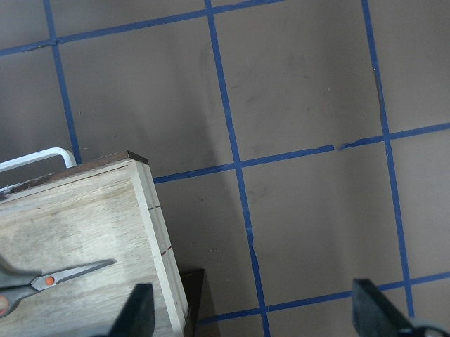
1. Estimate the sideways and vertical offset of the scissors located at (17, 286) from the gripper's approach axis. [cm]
left by 26.9 cm; down by 10.8 cm
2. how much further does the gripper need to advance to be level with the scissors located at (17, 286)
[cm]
22.4 cm
